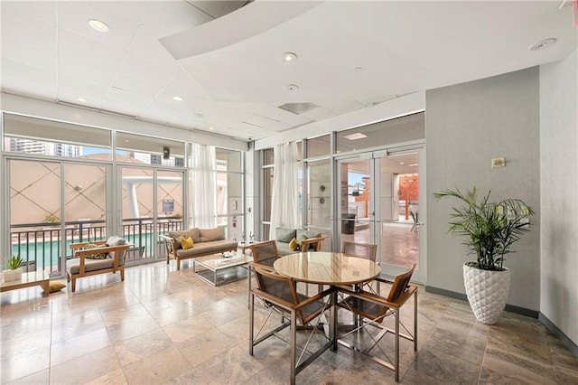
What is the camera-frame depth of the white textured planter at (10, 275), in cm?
361.6
